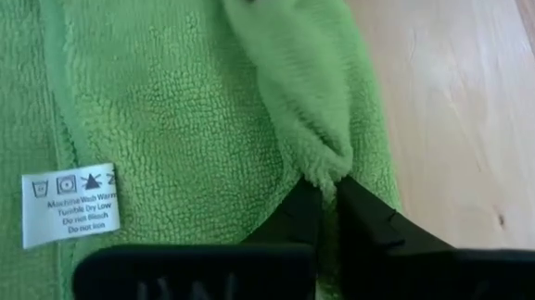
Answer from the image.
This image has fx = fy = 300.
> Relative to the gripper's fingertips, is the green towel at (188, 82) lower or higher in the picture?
Higher
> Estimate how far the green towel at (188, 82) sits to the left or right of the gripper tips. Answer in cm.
Left by 5.4 cm
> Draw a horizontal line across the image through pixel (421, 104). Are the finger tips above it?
No
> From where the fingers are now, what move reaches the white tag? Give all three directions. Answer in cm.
Left by 9.2 cm; down by 0.1 cm; back by 0.5 cm
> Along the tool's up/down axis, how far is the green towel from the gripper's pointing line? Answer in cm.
Up by 3.5 cm
